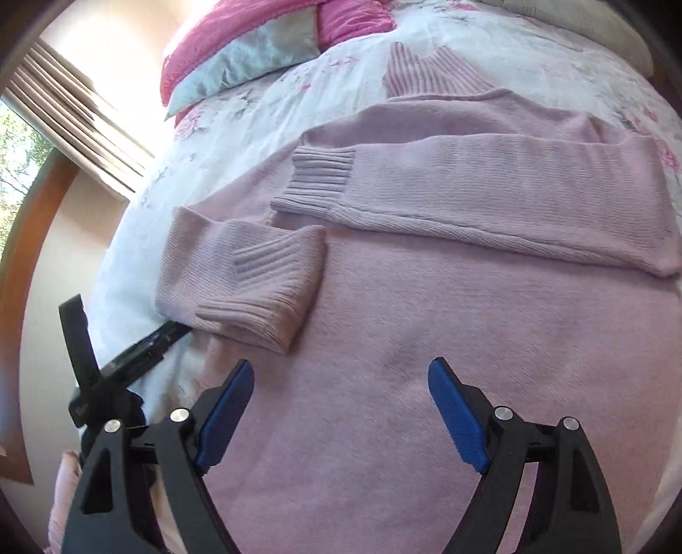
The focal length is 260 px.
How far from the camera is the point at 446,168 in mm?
187

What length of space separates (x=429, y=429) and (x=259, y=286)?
168 millimetres

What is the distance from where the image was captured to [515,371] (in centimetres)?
12.9

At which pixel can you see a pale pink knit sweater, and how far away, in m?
[448,350], 0.151 m

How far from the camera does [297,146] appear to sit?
0.29m

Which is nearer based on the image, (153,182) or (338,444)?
(338,444)

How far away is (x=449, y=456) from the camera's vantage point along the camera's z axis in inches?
5.02

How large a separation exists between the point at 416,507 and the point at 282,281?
0.639 ft

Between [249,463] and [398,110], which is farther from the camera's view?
[398,110]

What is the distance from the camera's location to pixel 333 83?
0.31 m

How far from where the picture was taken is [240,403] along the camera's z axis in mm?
94

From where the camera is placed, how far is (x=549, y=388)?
0.12 metres

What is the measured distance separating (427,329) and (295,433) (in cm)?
11.7

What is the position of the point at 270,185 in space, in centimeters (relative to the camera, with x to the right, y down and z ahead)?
(-8.3, -12.6, 28.9)

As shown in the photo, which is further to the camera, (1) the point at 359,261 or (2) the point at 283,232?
(2) the point at 283,232

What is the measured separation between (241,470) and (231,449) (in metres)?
0.02

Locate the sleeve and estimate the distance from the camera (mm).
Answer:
(243, 281), 227 mm

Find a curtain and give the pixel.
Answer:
(73,115)

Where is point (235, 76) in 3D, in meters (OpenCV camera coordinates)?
(-0.248, -0.505, 0.425)

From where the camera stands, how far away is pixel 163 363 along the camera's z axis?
24.2cm
